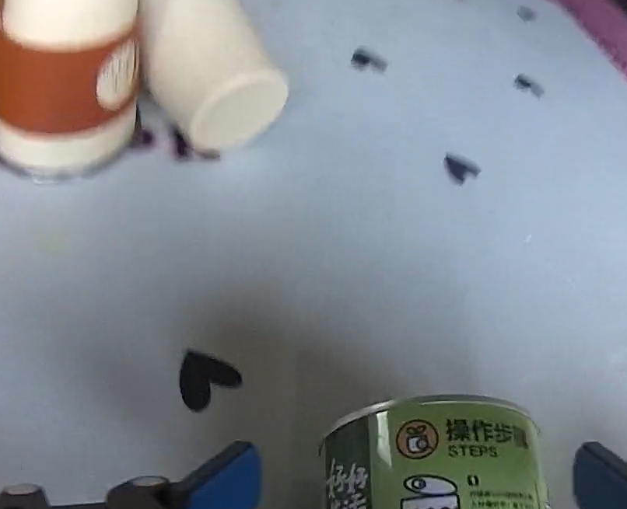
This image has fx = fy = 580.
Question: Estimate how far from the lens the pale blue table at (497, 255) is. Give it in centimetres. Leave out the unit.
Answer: 31.1

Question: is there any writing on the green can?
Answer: yes, the green can has writing printed on it.

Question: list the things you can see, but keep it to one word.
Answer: can

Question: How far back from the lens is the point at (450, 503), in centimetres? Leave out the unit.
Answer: 13.4

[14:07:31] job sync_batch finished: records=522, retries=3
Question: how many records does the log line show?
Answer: 522 records

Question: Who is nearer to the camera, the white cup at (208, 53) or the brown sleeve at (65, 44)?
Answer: brown sleeve

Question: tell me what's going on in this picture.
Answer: a green can with printed labels sits between two dark gripper fingers with blue parts at the bottom of the view. two pale cup-like items are at the top left, one of them with a brown band. the surface under everything is pale blue-grey with dark hearts scattered over it.

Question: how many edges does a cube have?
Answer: a cube has twelve edges.

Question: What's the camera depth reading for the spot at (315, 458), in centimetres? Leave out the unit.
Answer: 20.7

